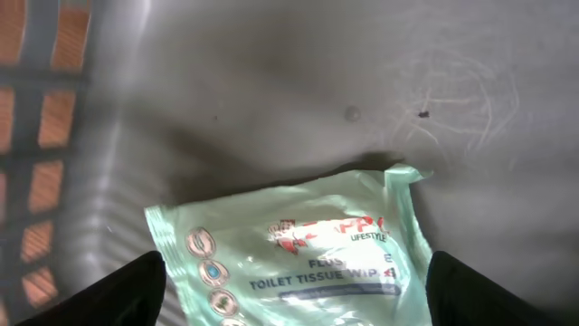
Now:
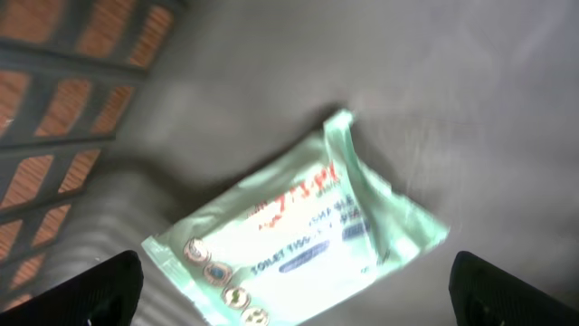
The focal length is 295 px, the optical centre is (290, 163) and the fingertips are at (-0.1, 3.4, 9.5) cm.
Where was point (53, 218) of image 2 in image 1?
[47, 177]
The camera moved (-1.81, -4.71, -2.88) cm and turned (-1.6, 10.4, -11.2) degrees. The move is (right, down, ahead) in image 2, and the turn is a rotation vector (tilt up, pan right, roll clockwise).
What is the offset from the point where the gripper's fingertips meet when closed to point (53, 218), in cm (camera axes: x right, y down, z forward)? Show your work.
Same point in image 1: (47, 177)
Lens distortion: small
With the camera's turn undone = (47, 177) rotated by (1.6, -10.4, 11.2) degrees = (-57, 108)
Shift in x = -57 - 53 = -110 px
Pixels from centre = -57 - 290 = -347 px
Depth = (focal length × move right - pixels from centre × move ahead) / shift = (295 × (-1.81) - (-347) × (-2.88)) / (-110) = (-533.95 - 999.36) / (-110) = -1533.31 / (-110) = 13.9 cm
Right of the camera = (x - centre x) × depth / focal length = (53 - 290) × 13.9 / 295 = -11.2 cm
Down from the camera = (y - centre y) × depth / focal length = (218 - 163) × 13.9 / 295 = 2.6 cm
Offset = (right, down, depth) - fingertips = (-11.2, 2.6, 13.9) - (-0.1, 3.4, 9.5) = (-11.1, -0.8, 4.4) cm
Between the fingers? no
